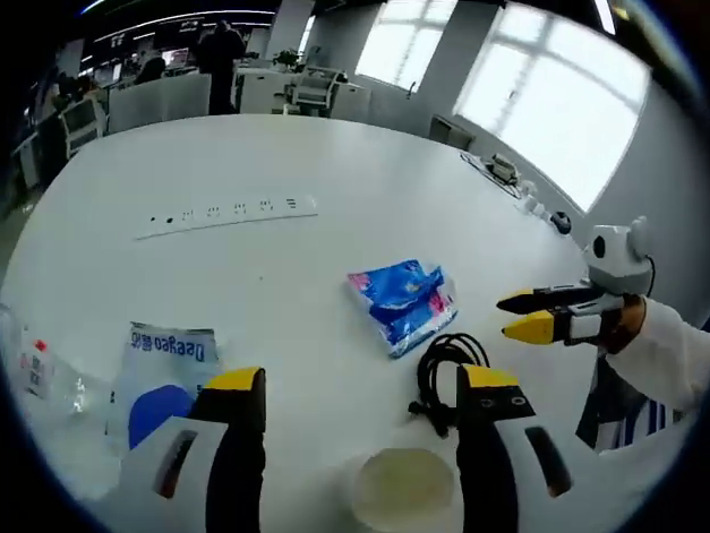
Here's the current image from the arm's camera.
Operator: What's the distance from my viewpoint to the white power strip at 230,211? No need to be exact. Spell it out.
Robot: Thirty-one centimetres.
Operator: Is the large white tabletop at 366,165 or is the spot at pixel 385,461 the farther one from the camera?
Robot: The large white tabletop at 366,165.
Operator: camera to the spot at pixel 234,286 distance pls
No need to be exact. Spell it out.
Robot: Twenty-four centimetres.
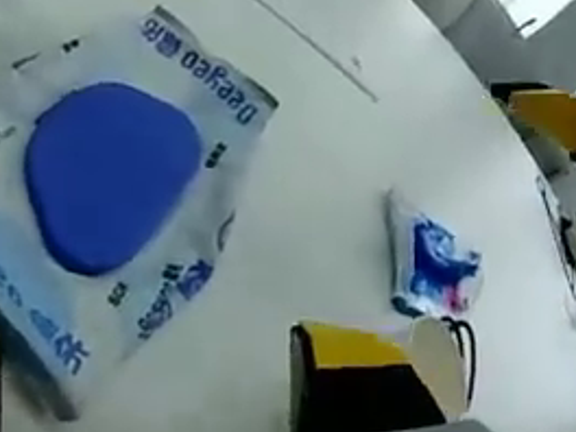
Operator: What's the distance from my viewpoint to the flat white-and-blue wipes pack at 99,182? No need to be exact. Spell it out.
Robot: Nineteen centimetres.
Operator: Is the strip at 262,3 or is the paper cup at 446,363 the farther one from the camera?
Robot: The strip.
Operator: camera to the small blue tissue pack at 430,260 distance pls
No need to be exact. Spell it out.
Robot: Thirty-eight centimetres.
